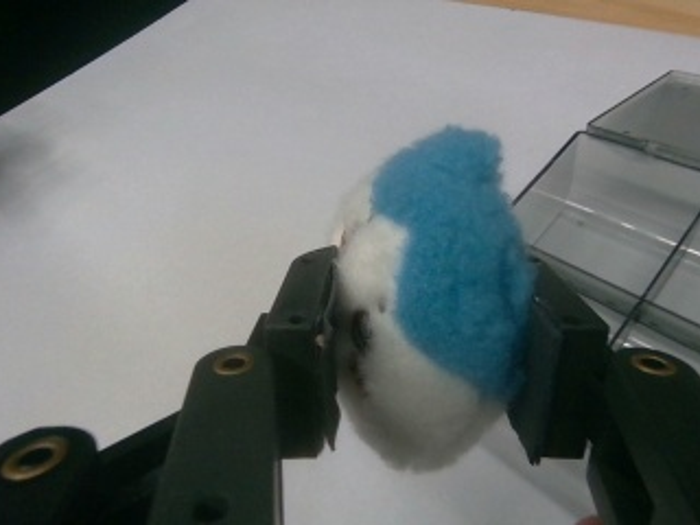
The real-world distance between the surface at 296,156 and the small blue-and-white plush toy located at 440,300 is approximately 0.278 meters.
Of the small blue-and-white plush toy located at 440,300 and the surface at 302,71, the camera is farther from the surface at 302,71.
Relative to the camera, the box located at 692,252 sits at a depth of 0.216 meters.
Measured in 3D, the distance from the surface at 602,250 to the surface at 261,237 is 0.192 meters.
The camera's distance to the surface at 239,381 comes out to 0.066 meters.
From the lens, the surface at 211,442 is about 0.055 meters away.
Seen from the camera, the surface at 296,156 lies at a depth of 0.340 meters.
